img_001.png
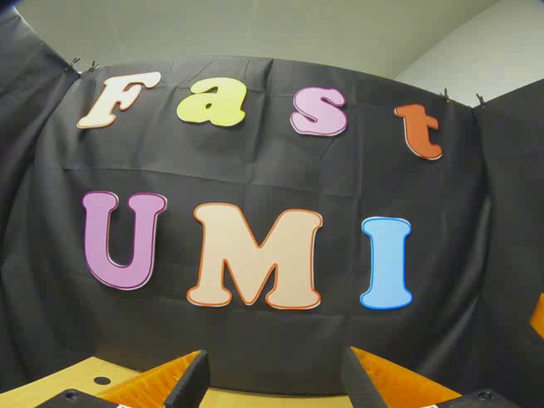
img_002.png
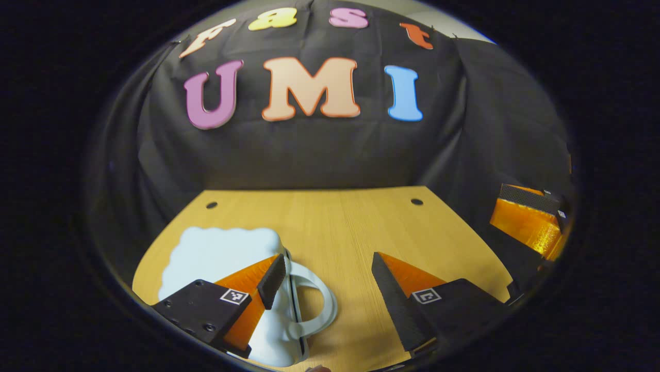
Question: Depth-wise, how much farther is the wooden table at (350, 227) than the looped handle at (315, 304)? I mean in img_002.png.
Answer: I'd say 0.226m.

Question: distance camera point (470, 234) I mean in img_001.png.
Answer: That's 0.669m.

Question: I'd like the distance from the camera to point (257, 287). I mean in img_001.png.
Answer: Close to 0.636m.

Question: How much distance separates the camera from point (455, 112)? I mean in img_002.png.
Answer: I'd estimate 0.505m.

